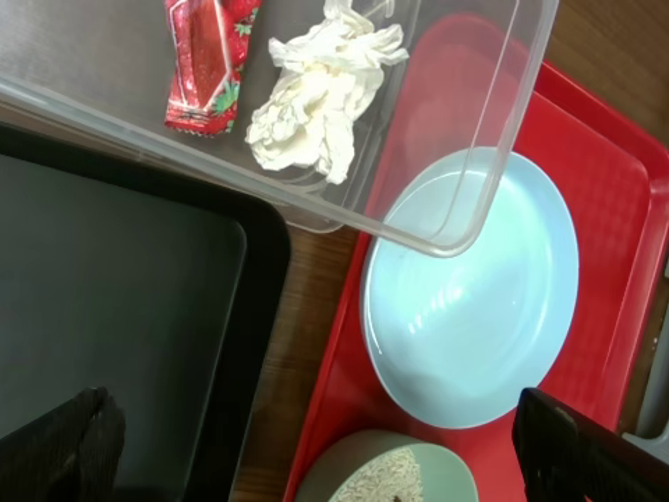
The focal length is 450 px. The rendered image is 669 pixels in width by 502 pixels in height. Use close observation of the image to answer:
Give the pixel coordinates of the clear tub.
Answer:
(457, 239)

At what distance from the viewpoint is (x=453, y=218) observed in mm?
182

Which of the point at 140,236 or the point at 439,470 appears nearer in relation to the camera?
the point at 140,236

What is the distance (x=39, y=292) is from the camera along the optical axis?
199 millimetres

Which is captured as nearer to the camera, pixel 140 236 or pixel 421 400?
pixel 140 236

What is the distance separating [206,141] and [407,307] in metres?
0.159

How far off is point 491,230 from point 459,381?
0.352ft

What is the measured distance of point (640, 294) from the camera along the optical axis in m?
0.400

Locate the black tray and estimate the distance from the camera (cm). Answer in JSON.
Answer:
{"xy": [11, 279], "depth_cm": 19.4}

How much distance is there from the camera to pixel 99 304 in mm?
212

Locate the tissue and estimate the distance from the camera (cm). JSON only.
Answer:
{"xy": [318, 91], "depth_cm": 21.1}

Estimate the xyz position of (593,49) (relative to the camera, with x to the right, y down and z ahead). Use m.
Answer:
(0.202, -0.157, 0.358)

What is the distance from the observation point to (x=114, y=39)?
203mm

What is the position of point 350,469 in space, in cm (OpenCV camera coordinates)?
(0.9, 12.4, 25.5)

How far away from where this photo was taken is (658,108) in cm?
40.4

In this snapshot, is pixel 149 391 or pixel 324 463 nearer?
pixel 149 391

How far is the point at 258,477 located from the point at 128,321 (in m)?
0.121

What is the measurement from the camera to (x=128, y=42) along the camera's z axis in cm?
20.5

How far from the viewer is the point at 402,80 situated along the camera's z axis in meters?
0.262

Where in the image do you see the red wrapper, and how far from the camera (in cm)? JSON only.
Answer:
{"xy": [204, 63], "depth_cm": 20.4}

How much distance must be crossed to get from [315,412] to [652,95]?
390 millimetres
